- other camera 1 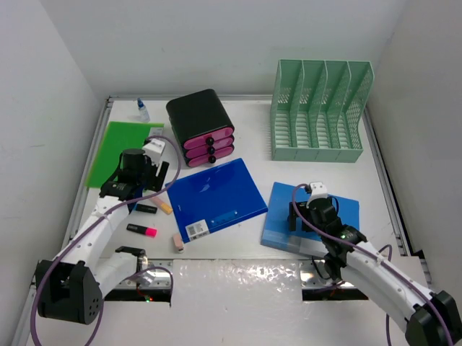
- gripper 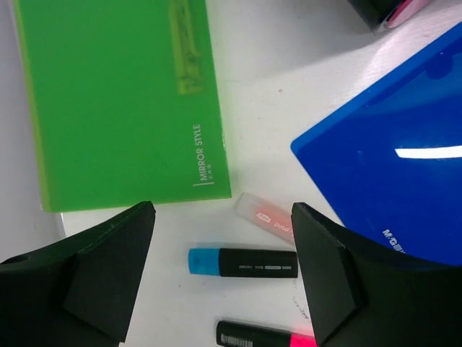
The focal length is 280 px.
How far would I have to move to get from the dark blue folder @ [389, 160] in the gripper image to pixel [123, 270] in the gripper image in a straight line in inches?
Close to 8.3 inches.
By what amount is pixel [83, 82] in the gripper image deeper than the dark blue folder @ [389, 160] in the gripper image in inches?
Pixel [83, 82] in the gripper image is 3.4 inches farther back.
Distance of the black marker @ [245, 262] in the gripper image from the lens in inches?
About 10.0 inches.
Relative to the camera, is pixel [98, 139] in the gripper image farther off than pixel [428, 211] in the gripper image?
yep
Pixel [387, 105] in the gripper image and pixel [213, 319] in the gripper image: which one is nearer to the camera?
That's pixel [387, 105] in the gripper image.
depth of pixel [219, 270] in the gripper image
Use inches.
The depth is 10.2 inches.
